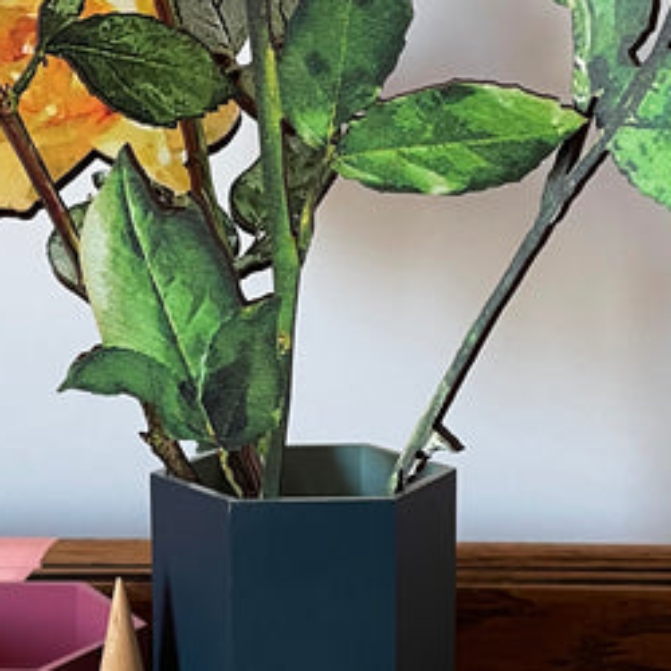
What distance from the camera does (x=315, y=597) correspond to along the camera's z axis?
1.97ft

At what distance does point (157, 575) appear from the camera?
2.14ft

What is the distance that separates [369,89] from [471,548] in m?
0.35

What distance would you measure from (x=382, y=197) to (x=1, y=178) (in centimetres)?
30

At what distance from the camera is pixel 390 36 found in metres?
0.59

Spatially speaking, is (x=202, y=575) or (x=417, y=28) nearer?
(x=202, y=575)

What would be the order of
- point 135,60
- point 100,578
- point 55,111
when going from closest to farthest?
point 135,60, point 55,111, point 100,578

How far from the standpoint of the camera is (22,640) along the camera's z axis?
77 centimetres

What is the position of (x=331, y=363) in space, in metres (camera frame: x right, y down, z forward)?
(0.00, 0.02, 0.99)

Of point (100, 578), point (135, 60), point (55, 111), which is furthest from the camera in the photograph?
point (100, 578)

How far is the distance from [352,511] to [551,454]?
424mm

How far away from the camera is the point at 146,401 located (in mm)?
582

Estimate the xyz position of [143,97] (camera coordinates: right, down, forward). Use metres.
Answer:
(-0.07, -0.09, 0.57)

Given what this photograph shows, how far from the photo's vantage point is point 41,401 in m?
1.00

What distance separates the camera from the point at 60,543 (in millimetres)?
905

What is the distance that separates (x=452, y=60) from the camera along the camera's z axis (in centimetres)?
98

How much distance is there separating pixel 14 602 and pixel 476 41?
44cm

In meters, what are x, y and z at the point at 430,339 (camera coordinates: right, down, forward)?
(0.06, 0.00, 0.99)

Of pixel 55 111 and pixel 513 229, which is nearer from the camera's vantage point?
pixel 55 111

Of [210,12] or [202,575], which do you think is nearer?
[202,575]

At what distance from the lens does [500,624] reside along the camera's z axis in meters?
0.85

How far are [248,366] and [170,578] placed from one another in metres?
0.12
